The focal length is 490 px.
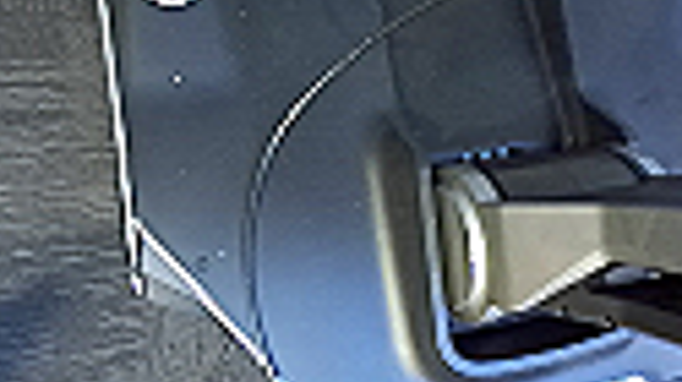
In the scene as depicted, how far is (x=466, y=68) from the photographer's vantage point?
0.488 meters

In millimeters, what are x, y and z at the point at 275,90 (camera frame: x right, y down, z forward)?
(-55, -84, 417)

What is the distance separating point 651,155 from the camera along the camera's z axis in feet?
1.630

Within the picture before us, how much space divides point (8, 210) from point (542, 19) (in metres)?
0.662

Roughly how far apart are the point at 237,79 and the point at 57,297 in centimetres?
41.9

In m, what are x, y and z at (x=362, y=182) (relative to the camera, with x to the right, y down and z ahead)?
(0.019, -0.007, 0.423)

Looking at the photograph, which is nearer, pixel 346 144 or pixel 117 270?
pixel 346 144

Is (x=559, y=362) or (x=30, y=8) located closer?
(x=559, y=362)

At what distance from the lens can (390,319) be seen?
40.8cm

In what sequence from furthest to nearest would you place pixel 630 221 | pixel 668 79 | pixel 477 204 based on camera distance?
pixel 668 79 → pixel 477 204 → pixel 630 221

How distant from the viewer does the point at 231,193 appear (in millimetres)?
412

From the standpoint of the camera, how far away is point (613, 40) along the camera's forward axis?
0.497m

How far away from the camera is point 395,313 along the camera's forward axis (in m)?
0.407

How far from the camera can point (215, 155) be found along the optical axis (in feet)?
1.335

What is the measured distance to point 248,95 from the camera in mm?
412

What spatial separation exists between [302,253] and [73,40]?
44.9 centimetres

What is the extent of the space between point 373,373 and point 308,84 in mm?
250

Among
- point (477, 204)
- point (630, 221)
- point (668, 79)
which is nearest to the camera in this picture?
point (630, 221)

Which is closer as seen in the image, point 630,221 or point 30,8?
point 630,221

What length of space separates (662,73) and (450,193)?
0.314 metres

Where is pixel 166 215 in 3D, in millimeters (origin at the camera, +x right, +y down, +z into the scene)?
(-140, 20, 399)

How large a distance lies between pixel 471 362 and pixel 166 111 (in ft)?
1.070

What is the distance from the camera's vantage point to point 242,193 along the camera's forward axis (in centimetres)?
41.4
